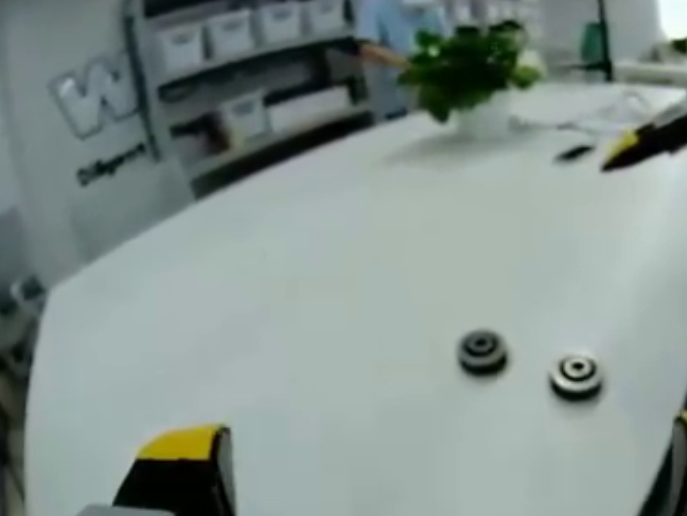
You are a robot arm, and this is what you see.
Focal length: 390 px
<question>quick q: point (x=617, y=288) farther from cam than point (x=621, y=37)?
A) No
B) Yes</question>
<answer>A</answer>
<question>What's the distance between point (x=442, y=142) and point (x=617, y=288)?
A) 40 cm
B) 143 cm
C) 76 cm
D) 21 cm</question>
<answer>C</answer>
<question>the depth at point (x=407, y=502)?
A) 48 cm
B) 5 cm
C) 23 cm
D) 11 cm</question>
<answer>C</answer>
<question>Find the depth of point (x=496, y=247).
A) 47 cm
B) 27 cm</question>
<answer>A</answer>
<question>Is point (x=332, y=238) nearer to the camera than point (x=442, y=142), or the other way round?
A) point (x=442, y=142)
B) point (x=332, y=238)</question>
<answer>B</answer>
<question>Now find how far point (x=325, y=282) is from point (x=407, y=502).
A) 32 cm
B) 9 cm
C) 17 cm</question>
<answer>A</answer>
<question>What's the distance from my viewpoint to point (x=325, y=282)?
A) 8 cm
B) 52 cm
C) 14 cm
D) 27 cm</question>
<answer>B</answer>
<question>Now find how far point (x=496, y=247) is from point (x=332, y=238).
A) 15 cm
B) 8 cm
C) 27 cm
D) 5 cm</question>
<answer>C</answer>
